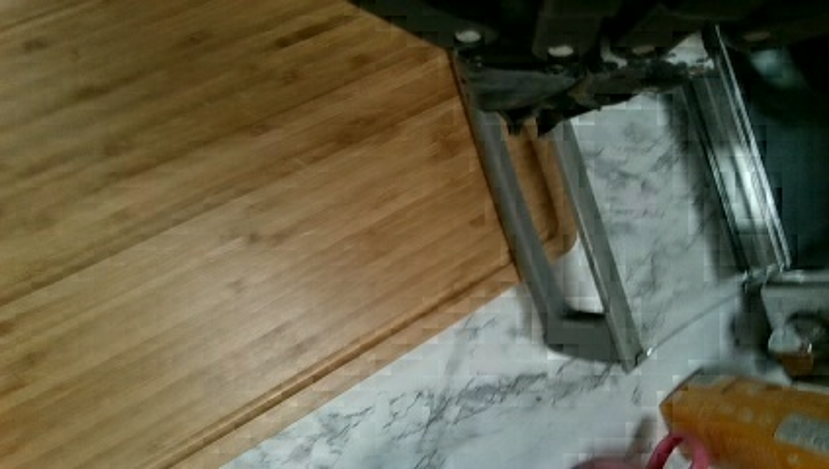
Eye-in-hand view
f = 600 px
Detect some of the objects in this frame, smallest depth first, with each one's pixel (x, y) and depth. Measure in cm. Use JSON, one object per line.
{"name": "wooden cutting board", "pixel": [219, 217], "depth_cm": 36.3}
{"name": "orange box", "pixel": [741, 423], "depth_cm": 39.0}

